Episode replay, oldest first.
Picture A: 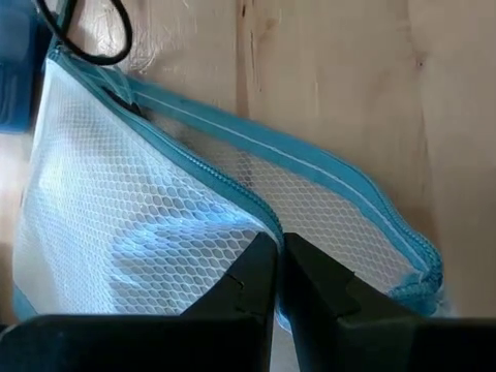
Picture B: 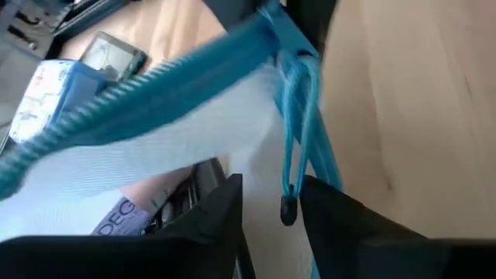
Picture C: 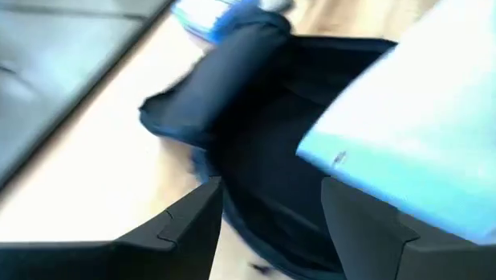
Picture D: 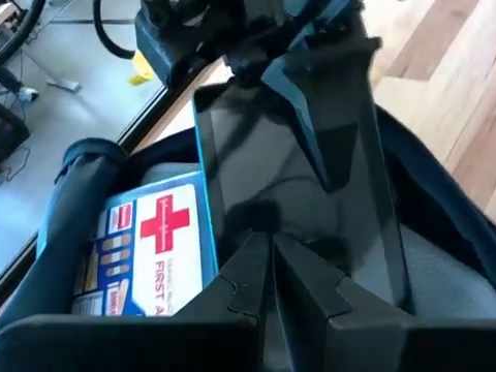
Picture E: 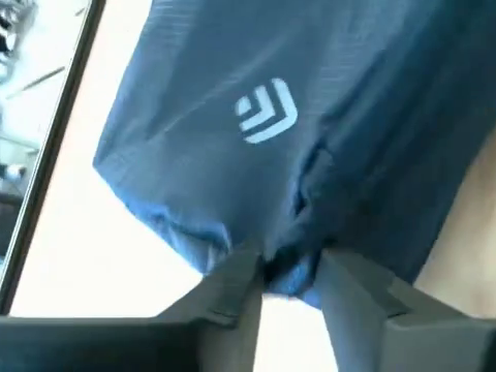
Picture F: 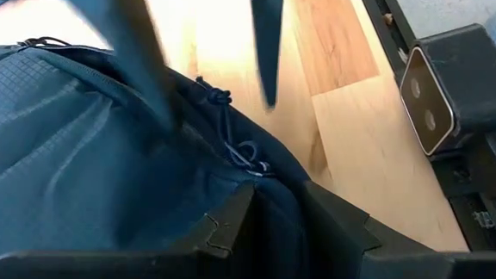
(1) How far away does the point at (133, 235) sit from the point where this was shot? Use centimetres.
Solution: 12.2 centimetres.
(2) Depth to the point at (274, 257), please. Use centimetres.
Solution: 9.8 centimetres.
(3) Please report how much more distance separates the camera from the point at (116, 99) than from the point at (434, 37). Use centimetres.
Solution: 3.0 centimetres.
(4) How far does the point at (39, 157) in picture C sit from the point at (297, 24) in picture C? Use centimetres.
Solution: 56.0 centimetres.
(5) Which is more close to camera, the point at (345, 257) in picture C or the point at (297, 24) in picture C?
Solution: The point at (345, 257) in picture C.
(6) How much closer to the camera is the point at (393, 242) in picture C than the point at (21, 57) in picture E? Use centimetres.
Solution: 427.8 centimetres.
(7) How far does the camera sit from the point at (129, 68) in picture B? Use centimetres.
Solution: 35.1 centimetres.
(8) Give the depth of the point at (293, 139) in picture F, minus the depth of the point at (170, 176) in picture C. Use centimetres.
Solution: -20.7 centimetres.
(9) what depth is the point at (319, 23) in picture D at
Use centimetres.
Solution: 16.2 centimetres.
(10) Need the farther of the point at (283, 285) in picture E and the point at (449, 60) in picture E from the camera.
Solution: The point at (449, 60) in picture E.
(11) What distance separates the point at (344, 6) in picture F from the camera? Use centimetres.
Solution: 21.2 centimetres.
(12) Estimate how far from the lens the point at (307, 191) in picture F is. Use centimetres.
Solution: 9.5 centimetres.
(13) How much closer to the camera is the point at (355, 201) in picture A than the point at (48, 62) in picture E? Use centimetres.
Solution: 352.7 centimetres.
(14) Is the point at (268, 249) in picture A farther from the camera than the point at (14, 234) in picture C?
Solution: No.
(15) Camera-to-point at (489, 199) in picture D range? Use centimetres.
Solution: 24.8 centimetres.
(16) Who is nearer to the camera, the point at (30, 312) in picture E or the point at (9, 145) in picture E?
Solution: The point at (30, 312) in picture E.
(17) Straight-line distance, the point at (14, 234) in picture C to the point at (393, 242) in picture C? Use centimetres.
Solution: 54.6 centimetres.
